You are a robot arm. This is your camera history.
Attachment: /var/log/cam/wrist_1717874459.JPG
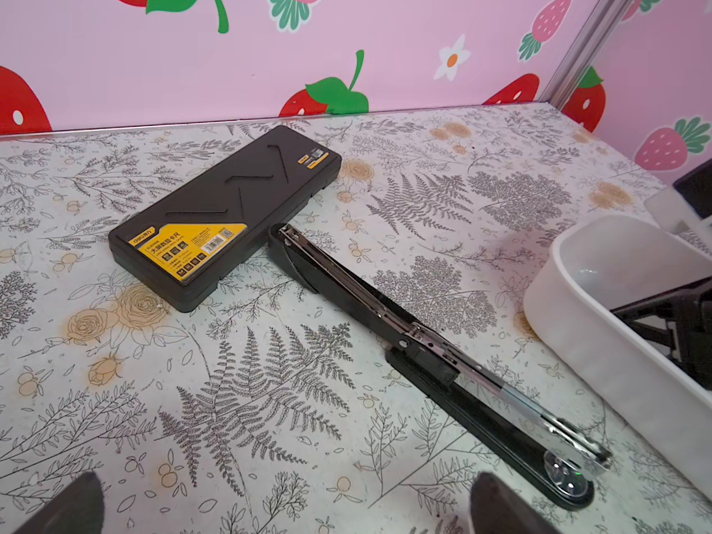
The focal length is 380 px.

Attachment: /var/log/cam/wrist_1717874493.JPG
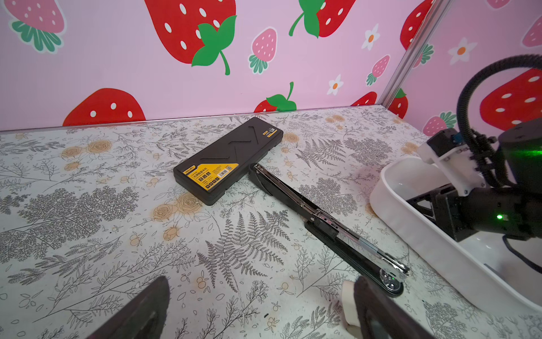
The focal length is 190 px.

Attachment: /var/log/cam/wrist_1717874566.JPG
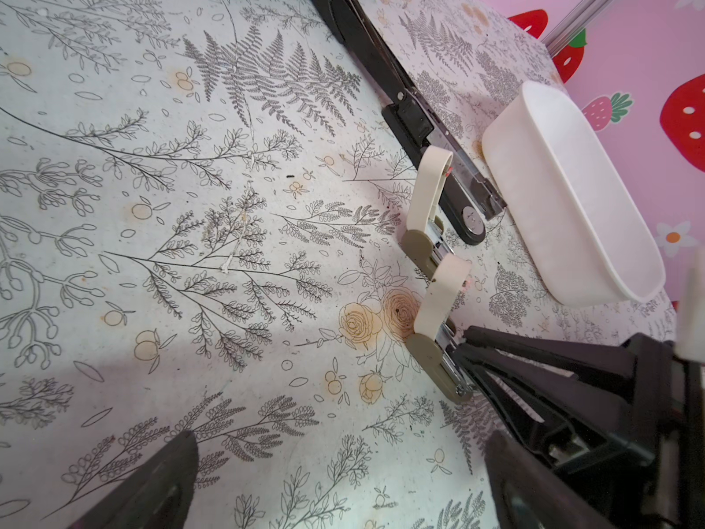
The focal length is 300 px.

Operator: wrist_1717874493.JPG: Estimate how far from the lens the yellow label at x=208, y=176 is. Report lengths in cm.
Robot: About 32.3 centimetres.
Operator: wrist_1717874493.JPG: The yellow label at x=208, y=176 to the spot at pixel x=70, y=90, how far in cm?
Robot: About 34.0 centimetres.
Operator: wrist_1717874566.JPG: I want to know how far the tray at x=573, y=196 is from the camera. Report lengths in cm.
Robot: About 28.8 centimetres.
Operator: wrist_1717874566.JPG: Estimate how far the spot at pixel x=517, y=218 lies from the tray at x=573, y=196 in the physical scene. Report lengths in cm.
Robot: About 6.0 centimetres.
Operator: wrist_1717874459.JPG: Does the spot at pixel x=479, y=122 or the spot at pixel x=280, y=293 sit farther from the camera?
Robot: The spot at pixel x=479, y=122.
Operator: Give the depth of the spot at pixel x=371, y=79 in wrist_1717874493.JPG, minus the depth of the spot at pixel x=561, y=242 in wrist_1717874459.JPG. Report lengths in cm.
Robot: 32.7 centimetres.
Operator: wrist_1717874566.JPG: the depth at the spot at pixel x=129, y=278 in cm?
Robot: About 14.4 centimetres.
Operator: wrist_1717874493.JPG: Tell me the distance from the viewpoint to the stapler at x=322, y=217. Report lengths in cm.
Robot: About 30.1 centimetres.
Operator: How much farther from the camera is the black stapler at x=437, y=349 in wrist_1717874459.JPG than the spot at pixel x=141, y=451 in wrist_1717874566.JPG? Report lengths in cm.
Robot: 16.8 centimetres.
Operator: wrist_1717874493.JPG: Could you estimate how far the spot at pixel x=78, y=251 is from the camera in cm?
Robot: About 24.2 centimetres.
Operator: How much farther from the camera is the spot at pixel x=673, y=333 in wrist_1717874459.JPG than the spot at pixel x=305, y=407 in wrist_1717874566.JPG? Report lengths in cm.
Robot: 15.6 centimetres.
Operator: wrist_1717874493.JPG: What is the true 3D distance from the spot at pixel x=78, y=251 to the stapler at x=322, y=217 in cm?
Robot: About 33.7 centimetres.
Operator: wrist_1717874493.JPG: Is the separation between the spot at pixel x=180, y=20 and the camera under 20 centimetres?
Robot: No.
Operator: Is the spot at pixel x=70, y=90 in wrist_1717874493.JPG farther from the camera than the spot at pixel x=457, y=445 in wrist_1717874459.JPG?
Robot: Yes.
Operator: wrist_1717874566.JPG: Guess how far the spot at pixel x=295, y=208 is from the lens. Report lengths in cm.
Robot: About 20.8 centimetres.
